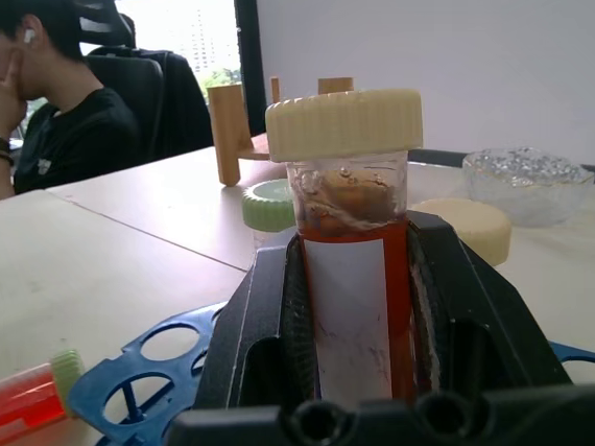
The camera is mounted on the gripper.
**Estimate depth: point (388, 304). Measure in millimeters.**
It's 85 millimeters away.

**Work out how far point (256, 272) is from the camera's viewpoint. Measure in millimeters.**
Somewhere near 79 millimeters.

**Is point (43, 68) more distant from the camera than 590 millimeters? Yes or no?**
Yes.

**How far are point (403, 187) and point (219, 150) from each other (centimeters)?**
Around 52.1 centimeters, point to point.

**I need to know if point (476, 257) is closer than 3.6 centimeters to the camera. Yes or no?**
No.

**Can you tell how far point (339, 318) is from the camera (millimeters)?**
Depth: 87 millimeters.

